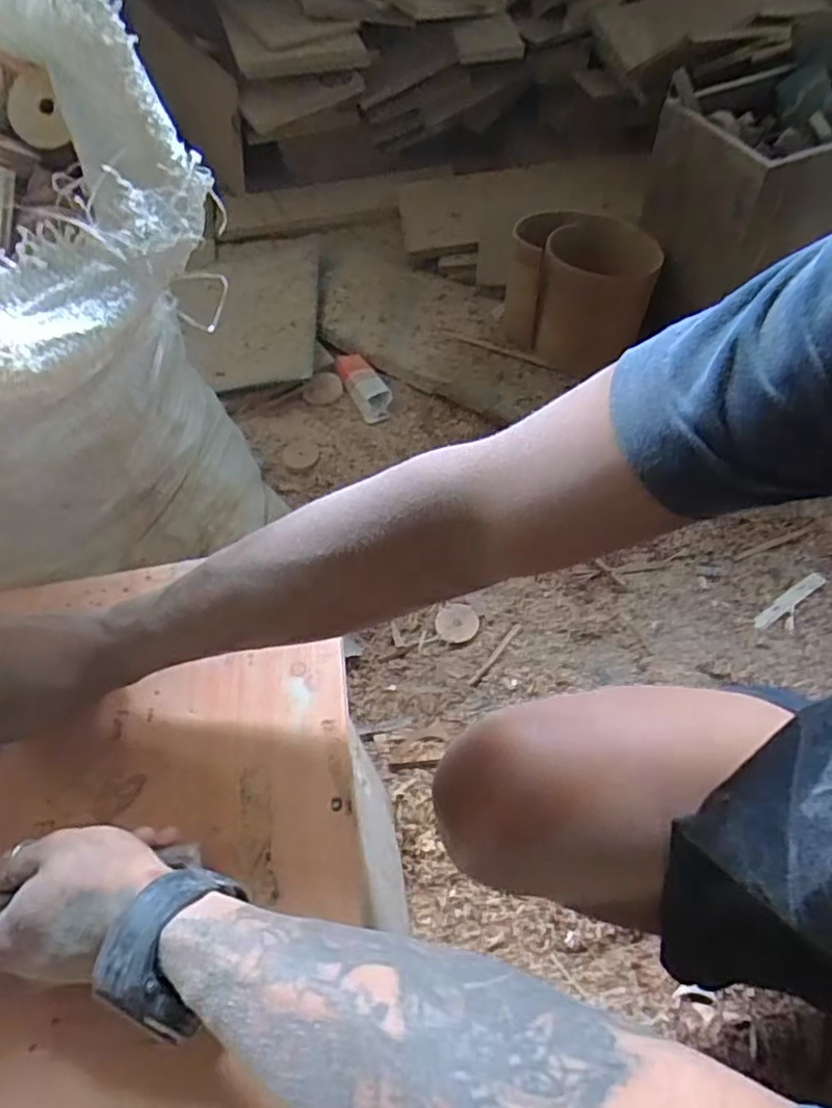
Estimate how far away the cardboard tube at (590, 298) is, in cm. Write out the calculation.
Edge pixels: (582, 217), (582, 379)
True span ~ 22.8 cm
Apparent span = 379 - 217 = 162 px
Focal length ~ 650 px
Distance = focal length * true span / apparent span = 650 * 22.8 / 162 = 91.5 cm
